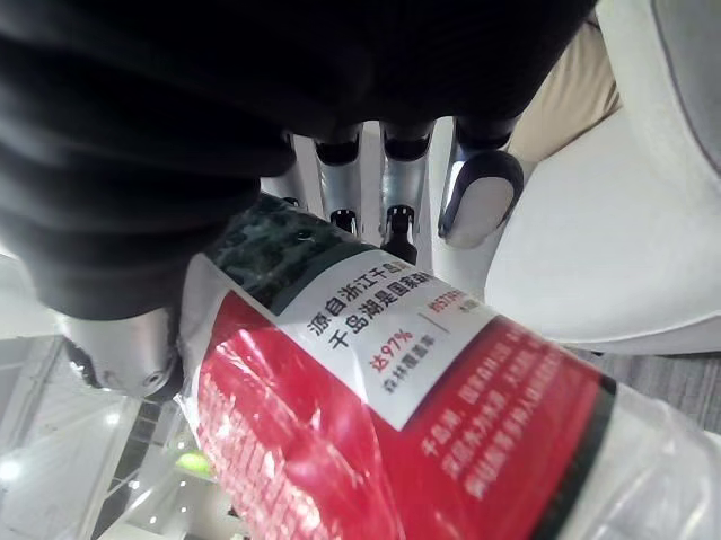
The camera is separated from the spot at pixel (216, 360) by 3.3 inches.
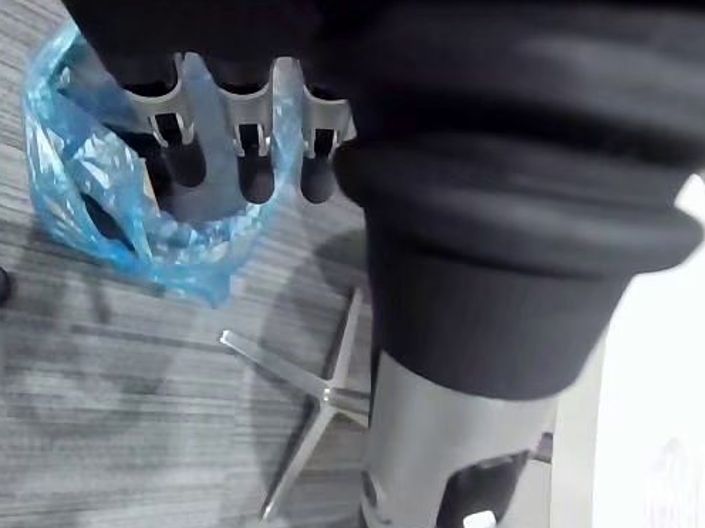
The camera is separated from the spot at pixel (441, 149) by 2.6 inches.
